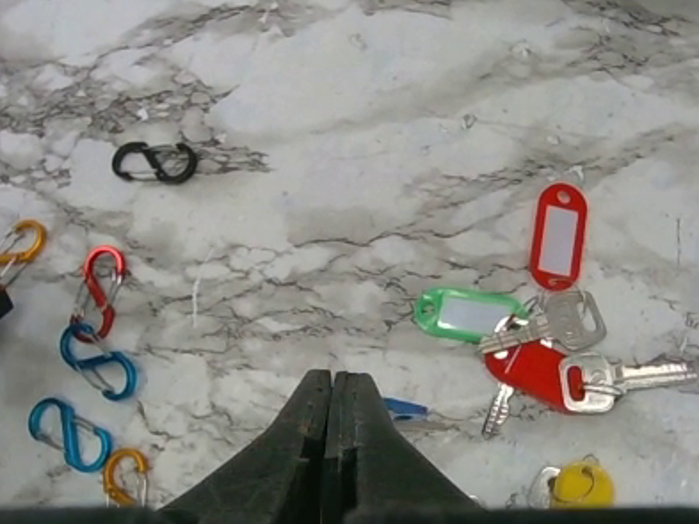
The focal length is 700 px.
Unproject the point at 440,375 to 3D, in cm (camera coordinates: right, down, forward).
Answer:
(3.9, 4.9, 30.1)

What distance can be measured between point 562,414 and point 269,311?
0.142 meters

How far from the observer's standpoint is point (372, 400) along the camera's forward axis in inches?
4.76

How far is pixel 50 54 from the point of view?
0.439 m

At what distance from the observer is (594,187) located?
0.309 meters

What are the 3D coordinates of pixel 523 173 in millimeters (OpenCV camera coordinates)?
(80, -41, 321)

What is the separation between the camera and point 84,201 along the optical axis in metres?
0.391

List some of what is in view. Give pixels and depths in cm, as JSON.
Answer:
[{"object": "silver key", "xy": [632, 381], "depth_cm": 27.4}, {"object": "red tag", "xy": [559, 233], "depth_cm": 30.2}, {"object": "yellow-headed key", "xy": [580, 485], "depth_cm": 26.3}, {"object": "red-headed key", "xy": [529, 370], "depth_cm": 28.5}, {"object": "green tag", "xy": [465, 311], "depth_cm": 30.5}]

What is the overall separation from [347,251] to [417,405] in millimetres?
81

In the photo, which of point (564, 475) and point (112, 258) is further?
point (112, 258)

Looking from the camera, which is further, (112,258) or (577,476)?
(112,258)

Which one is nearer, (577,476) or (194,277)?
(577,476)

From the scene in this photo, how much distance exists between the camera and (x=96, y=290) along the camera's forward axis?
0.362 m

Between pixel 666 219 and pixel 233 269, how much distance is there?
20.1 cm

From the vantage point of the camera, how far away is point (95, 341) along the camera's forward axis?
35.1 cm

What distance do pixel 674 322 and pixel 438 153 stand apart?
0.430 ft

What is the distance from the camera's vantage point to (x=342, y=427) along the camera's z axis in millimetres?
107

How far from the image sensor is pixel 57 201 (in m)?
0.398
